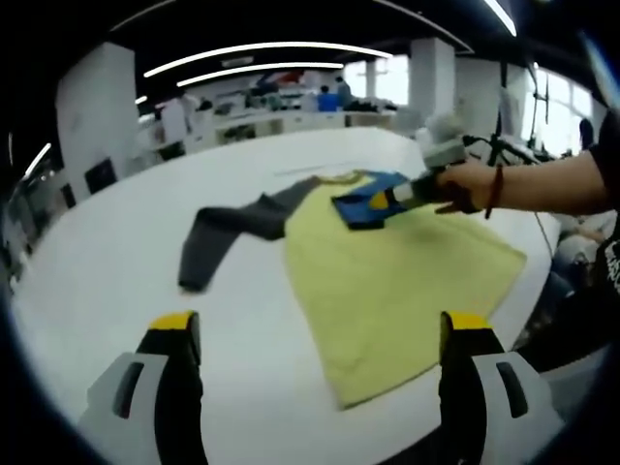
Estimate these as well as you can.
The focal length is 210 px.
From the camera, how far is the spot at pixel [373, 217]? about 33.0 centimeters
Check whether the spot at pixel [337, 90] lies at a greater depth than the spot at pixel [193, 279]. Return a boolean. true
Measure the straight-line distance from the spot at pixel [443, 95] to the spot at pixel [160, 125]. about 484.9 centimeters
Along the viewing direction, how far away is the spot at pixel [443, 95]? about 300.1 centimeters
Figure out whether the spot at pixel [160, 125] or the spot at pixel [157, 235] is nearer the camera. the spot at pixel [157, 235]
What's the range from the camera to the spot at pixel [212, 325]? about 18.6 centimeters
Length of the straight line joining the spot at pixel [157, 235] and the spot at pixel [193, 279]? about 19.4 centimeters
